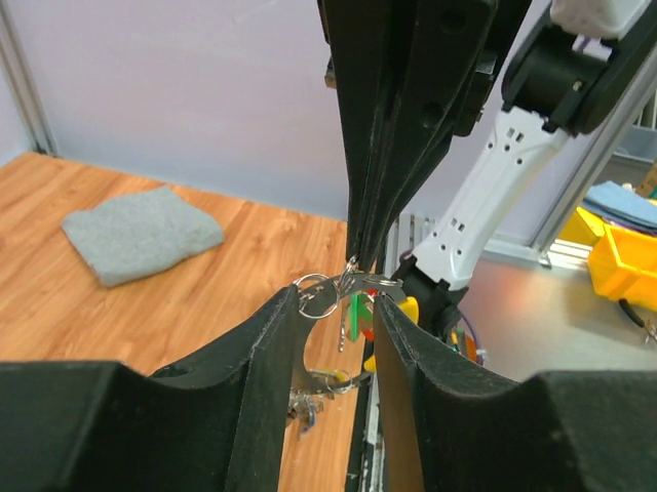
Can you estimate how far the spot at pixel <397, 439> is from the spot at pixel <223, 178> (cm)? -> 79.2 centimeters.
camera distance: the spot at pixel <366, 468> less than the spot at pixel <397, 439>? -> No.
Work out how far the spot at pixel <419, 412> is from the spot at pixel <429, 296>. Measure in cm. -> 41.4 centimeters.
